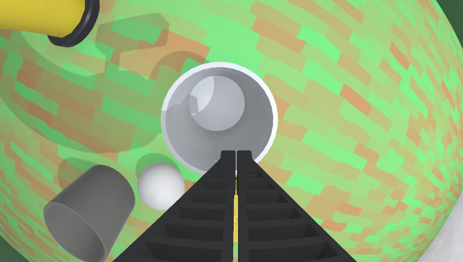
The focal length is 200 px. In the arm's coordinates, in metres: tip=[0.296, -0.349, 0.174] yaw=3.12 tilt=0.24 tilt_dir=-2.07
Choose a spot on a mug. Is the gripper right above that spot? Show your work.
Mug: at (218, 115)
Spot straight below the gripper: (224, 120)
Offset right in the image ≈ -0.008 m
Offset up in the image ≈ 0.006 m
Image right, in the arm's axes = (cos(yaw), sin(yaw)) = (cos(3.12), sin(3.12)) = (-1.000, 0.022)
Image up, in the arm's axes = (-sin(yaw), cos(yaw)) = (-0.022, -1.000)
Move = offset right * image right + offset up * image up = -0.008 * (-1.000, 0.022) + 0.006 * (-0.022, -1.000) = (0.008, -0.006) m
Target = tip + move = (0.296, -0.349) + (0.008, -0.006) = (0.304, -0.355) m
Distance to move = sqrt(0.008^2 + (-0.006)^2) = 0.010 m
Lined up (within 0.02 m)? 0.010 < 0.02, so yes
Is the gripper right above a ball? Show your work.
Ball: at (160, 185)
Spot straight below the gripper: (224, 120)
Offset right in the image ≈ -0.070 m
Offset up in the image ≈ -0.058 m
Image right, in the arm's axes = (cos(yaw), sin(yaw)) = (cos(3.12), sin(3.12)) = (-1.000, 0.022)
Image up, in the arm's axes = (-sin(yaw), cos(yaw)) = (-0.022, -1.000)
Move = offset right * image right + offset up * image up = -0.070 * (-1.000, 0.022) + (-0.058) * (-0.022, -1.000) = (0.071, 0.056) m
Target = tip + move = (0.296, -0.349) + (0.071, 0.056) = (0.367, -0.293) m
Distance to move = sqrt(0.071^2 + 0.056^2) = 0.090 m
Lined up (within 0.02 m)? 0.090 >= 0.02, so no
